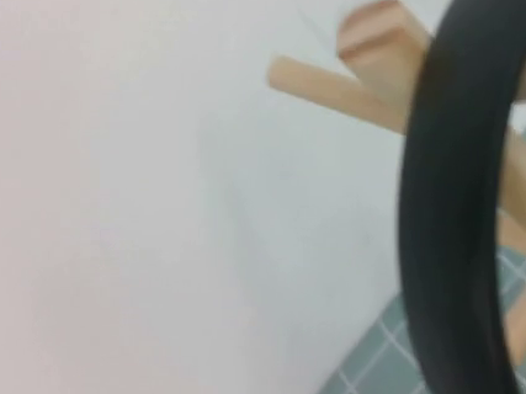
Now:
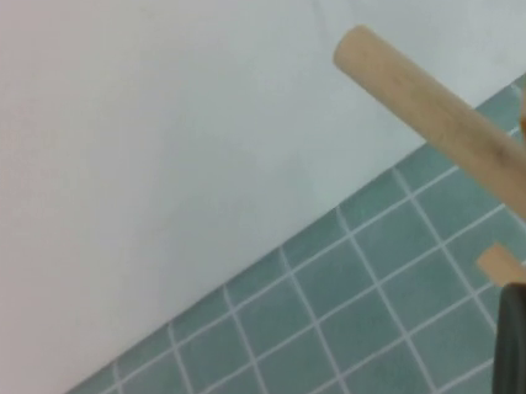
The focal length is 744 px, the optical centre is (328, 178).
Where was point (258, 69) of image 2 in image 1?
[302, 158]
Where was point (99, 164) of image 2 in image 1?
[194, 275]
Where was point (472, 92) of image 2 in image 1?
hidden
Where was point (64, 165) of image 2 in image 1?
[166, 284]
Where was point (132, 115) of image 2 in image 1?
[209, 226]
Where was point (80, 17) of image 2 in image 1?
[147, 158]
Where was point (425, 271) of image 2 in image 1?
[507, 295]
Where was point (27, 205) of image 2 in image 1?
[145, 326]
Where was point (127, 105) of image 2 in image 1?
[203, 219]
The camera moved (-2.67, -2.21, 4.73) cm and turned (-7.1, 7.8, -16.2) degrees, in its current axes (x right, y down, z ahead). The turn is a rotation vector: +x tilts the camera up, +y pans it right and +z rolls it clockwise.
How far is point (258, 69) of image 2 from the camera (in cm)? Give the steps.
Match in image 1: (302, 158)
Lens distortion: small
Corrected for the turn = (302, 158) rotated by (7.1, -7.8, 16.2) degrees = (220, 44)
Disparity in x = 220 - 258 = -38 px
Pixels from centre = 220 - 328 = -108 px
Depth = (focal length * move right - pixels from centre * move ahead) / disparity = (744 * (-2.67) - (-108) * 4.73) / (-38) = (-1986.48 - (-510.84)) / (-38) = -1475.64 / (-38) = 38.8 cm
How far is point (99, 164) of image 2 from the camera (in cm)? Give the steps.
Match in image 1: (194, 275)
Lens distortion: small
Corrected for the turn = (194, 275) rotated by (7.1, -7.8, 16.2) degrees = (79, 128)
Disparity in y = 128 - 164 = -36 px
Pixels from centre = 128 - 178 = -50 px
Depth = (focal length * move down - pixels from centre * move ahead) / disparity = (744 * (-2.21) - (-50) * 4.73) / (-36) = (-1644.24 - (-236.5)) / (-36) = -1407.74 / (-36) = 39.1 cm
